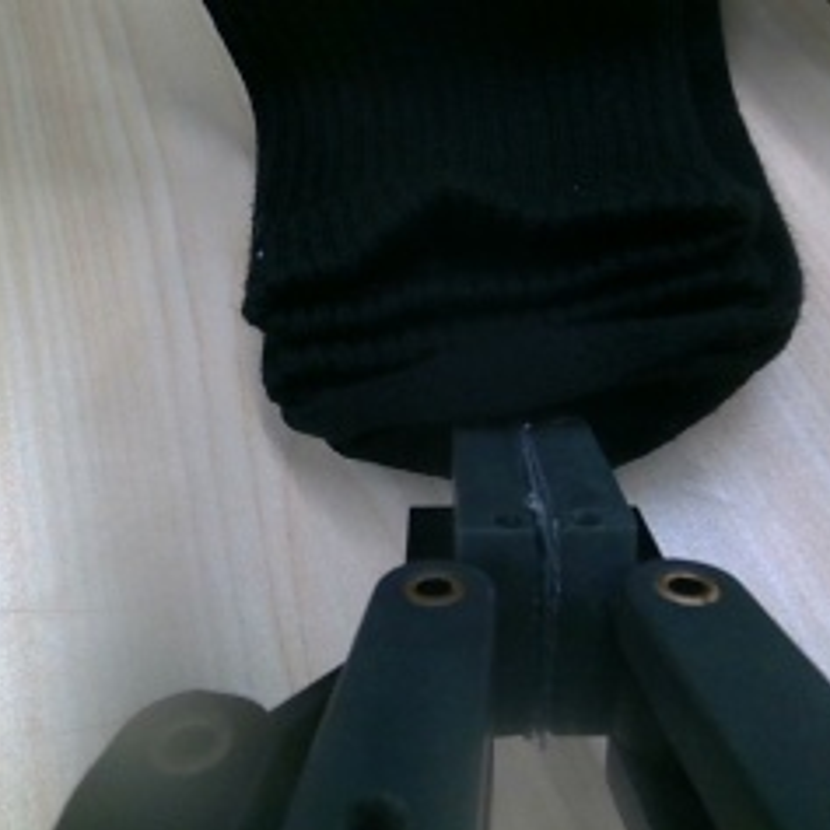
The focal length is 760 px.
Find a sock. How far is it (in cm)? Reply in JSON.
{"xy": [527, 267], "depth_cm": 9.7}
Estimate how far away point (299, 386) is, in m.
0.100
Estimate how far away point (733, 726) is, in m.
0.053
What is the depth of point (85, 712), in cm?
11.1
